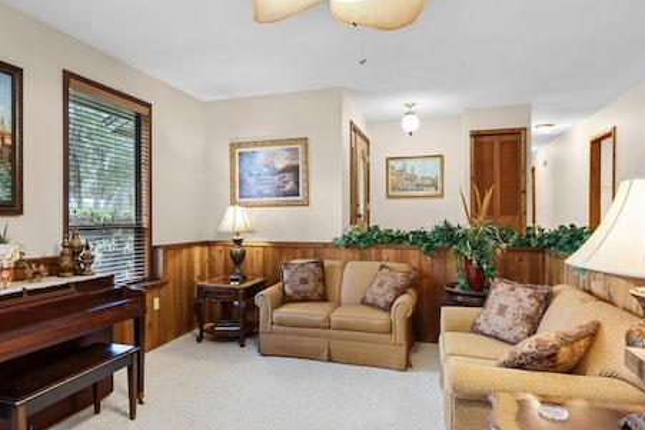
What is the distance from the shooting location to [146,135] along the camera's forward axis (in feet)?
12.7

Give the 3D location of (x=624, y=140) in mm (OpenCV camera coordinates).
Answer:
(3337, -838, 4790)

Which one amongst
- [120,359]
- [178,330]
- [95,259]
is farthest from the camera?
[178,330]

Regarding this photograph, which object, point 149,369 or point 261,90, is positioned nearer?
point 149,369

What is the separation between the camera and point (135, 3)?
2.51 meters

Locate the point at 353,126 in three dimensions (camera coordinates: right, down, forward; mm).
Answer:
(372, -1097, 5074)

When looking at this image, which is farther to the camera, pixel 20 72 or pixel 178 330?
pixel 178 330

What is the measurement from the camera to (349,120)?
4.84 metres

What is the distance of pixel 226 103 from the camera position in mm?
4777

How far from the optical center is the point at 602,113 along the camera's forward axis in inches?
214

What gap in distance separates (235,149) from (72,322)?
112 inches

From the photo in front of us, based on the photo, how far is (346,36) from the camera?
10.2 feet

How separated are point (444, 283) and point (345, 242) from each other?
1081 mm

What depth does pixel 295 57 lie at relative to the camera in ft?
11.5

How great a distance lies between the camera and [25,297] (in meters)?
2.29

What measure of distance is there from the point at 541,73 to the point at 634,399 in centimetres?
323

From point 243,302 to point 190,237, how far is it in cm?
107

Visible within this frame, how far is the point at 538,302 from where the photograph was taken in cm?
289

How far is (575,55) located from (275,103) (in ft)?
9.42

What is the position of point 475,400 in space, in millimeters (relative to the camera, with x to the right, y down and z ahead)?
(699, 854, 1992)

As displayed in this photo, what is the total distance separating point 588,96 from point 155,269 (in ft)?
16.8

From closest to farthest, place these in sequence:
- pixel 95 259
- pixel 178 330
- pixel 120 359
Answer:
pixel 120 359 → pixel 95 259 → pixel 178 330
